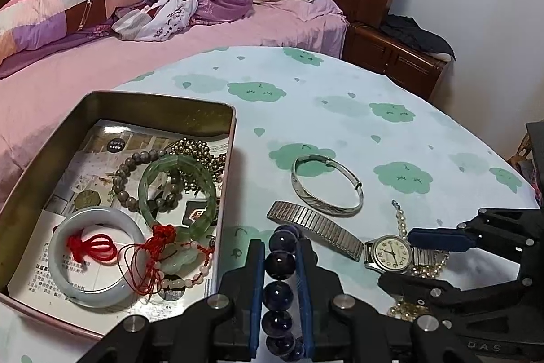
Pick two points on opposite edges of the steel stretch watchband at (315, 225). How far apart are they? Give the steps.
Physical span ≈ 7.8 cm
Edge pixels: (272, 205), (363, 249)
Apparent span = sqrt((363 - 272)^2 + (249 - 205)^2) = 101 px
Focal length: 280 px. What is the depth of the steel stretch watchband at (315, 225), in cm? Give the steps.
Depth = focal length * physical span / apparent span = 280 * 7.8 / 101 = 21.6 cm
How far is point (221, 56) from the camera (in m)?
0.373
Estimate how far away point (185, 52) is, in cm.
74.1
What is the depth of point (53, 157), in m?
0.167
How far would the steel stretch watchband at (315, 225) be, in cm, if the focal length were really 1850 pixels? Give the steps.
Depth = focal length * physical span / apparent span = 1850 * 7.8 / 101 = 142.9 cm
